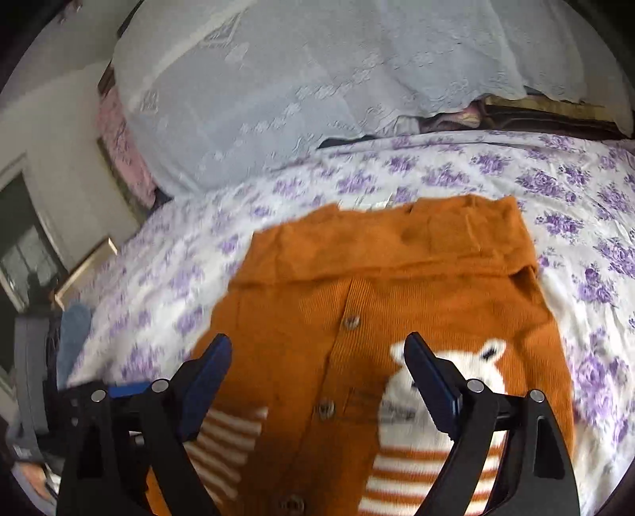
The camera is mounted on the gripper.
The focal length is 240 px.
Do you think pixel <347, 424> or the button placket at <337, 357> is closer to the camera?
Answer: Pixel <347, 424>
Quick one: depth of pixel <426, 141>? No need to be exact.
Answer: 38 centimetres
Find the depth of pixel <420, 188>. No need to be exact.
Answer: 32 centimetres
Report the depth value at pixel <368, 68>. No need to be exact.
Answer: 44 centimetres
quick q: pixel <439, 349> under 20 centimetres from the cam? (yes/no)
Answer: Yes
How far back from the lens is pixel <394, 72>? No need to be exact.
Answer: 41 centimetres
